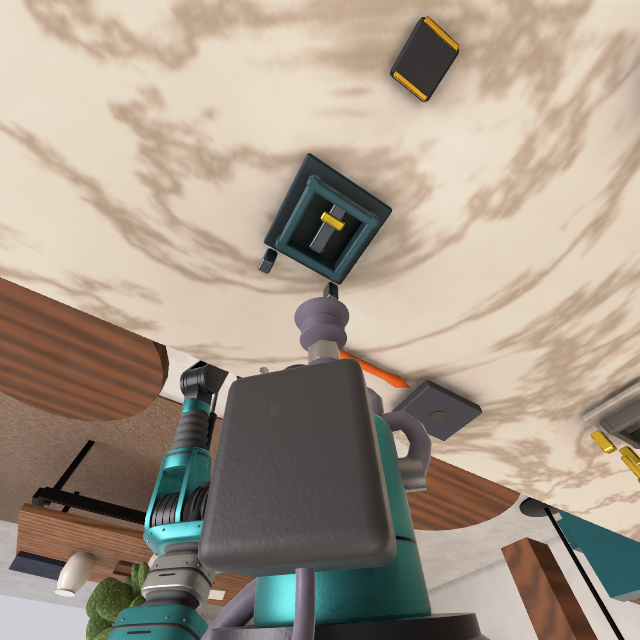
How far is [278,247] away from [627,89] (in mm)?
216

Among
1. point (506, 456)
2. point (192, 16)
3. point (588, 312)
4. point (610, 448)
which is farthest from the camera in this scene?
point (506, 456)

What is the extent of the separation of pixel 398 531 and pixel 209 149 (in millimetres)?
213

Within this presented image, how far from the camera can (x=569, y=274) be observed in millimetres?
228

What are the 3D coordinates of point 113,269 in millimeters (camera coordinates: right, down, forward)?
(-160, -39, 232)

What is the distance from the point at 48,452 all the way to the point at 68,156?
2577 mm

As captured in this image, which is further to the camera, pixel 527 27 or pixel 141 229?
pixel 141 229

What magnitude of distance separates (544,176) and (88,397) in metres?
0.743

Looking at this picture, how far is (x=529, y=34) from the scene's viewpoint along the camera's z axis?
0.155 m

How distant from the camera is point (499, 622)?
2.590 m

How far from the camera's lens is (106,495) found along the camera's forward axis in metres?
2.240

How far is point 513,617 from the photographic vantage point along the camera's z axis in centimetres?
252.2

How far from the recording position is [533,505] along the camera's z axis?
2.195 m

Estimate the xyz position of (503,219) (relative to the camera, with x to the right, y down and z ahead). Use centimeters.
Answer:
(12.7, -6.9, 20.6)

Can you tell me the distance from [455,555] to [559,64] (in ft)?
11.957

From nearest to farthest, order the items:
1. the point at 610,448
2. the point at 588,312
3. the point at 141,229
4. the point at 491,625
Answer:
the point at 141,229, the point at 588,312, the point at 610,448, the point at 491,625

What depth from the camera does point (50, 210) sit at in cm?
20.8

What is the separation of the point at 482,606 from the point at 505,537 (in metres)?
0.827

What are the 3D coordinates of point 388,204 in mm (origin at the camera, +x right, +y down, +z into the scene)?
(46, -78, 202)

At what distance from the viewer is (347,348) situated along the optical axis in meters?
0.270

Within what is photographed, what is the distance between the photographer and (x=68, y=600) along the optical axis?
3.670 metres

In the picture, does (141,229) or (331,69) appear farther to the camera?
(141,229)

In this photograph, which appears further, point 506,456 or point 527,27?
point 506,456
